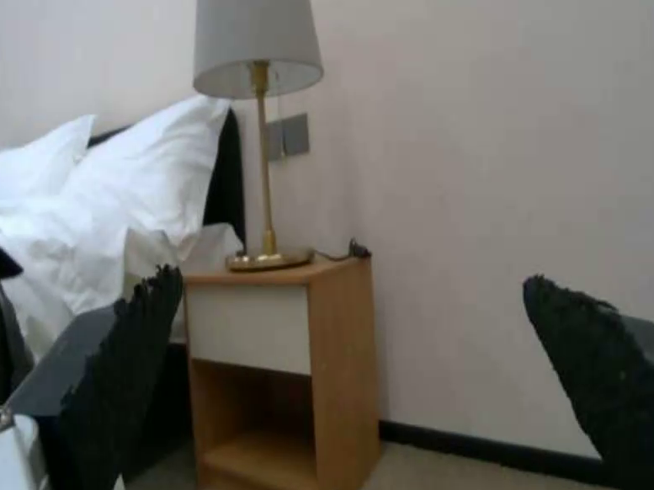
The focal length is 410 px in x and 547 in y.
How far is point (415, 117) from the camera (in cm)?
111.2
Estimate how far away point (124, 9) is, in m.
1.596
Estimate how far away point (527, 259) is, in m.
1.004
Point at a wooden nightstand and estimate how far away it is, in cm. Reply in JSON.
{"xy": [283, 361], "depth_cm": 91.8}
